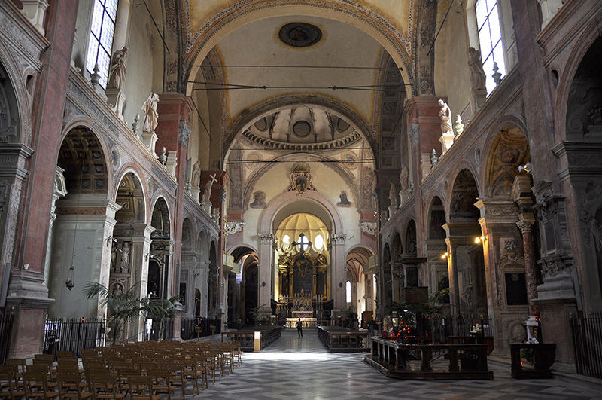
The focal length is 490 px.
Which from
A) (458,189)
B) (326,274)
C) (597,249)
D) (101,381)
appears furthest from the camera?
(326,274)

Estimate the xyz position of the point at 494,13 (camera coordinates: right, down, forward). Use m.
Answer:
(5.45, -5.25, 13.77)

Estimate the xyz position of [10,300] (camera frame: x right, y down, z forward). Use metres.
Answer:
(-4.89, 1.70, 8.22)

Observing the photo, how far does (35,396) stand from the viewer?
5.67 meters

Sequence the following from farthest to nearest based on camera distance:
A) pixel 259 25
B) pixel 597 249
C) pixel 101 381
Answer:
pixel 259 25 → pixel 597 249 → pixel 101 381

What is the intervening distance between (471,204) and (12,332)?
12448 millimetres

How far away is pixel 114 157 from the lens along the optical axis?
13430 mm

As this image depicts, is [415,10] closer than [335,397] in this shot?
No

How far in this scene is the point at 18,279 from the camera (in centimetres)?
845

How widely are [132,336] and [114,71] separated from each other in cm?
797

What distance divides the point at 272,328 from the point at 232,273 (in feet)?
52.4

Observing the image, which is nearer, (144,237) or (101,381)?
(101,381)

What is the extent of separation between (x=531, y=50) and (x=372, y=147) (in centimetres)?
1801

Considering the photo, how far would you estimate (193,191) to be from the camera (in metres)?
23.5

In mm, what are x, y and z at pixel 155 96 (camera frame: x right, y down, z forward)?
(-5037, -3566, 16859)

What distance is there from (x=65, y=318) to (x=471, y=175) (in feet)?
38.4

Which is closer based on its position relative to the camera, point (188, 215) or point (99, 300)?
point (99, 300)

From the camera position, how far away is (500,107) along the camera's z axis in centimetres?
1125

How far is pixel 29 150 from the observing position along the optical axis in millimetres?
8812

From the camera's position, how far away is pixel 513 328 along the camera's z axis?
11.9 metres

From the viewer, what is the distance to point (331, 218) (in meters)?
37.6

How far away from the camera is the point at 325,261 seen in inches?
1726

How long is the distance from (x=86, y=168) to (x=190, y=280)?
11172 millimetres
